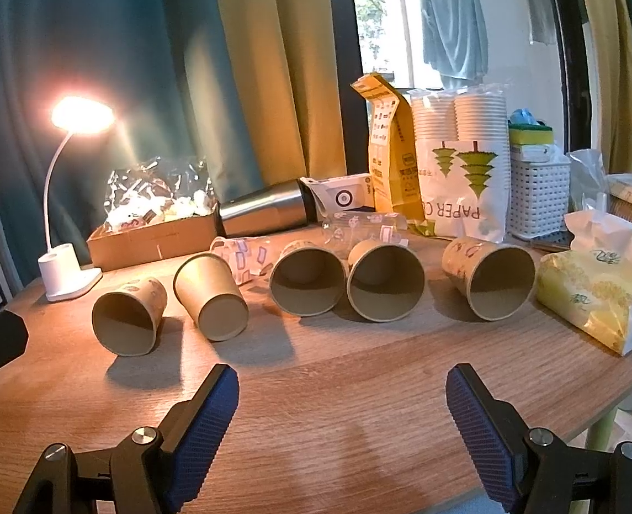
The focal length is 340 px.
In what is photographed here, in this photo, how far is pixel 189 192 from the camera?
2.049 ft

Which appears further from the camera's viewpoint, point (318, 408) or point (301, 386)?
point (301, 386)

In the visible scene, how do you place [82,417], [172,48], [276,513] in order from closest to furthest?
[276,513] → [82,417] → [172,48]

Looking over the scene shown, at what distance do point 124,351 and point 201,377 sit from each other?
10.8cm

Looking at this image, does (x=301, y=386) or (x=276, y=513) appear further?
(x=301, y=386)

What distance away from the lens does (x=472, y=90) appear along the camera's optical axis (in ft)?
1.242

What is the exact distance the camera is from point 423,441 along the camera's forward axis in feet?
0.588

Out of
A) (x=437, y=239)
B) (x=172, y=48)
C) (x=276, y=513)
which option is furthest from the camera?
(x=172, y=48)

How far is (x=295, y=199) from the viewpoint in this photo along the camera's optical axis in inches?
23.59

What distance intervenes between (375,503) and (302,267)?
0.788 ft

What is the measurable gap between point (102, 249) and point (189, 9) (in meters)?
0.459

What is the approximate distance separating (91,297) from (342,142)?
0.528 meters

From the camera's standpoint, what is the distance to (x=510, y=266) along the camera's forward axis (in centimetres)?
28.3

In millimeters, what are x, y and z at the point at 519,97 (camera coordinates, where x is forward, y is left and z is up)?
(1412, -1040, 855)

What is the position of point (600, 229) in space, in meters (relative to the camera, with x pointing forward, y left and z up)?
(0.230, -0.257, 0.030)

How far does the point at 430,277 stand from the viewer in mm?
381

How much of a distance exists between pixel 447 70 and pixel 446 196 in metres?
1.382

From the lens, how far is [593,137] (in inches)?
32.57

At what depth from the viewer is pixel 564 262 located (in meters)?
0.254

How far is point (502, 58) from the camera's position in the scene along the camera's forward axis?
1316 mm

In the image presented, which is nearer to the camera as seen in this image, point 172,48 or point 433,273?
point 433,273

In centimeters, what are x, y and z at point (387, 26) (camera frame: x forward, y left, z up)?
(233.6, -54.9, 194.4)

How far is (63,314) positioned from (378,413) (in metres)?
0.472
